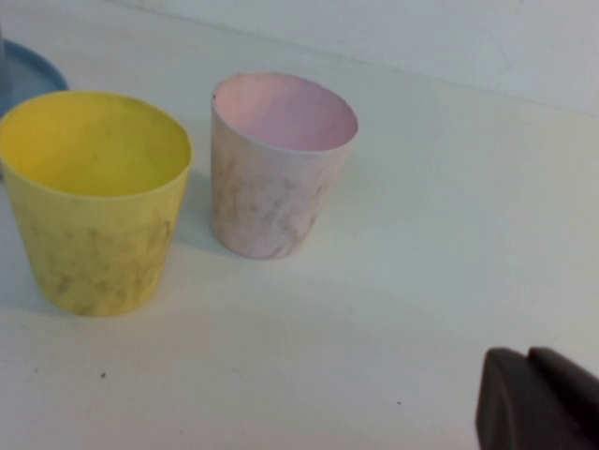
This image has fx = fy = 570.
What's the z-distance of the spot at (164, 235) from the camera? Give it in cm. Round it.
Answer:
29cm
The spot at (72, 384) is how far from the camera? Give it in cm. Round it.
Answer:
29cm
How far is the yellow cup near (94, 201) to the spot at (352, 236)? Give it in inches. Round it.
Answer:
9in
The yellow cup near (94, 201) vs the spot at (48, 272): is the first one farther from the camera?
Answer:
no
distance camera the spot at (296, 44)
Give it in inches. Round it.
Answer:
26in
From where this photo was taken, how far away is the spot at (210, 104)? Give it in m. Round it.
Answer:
0.53m
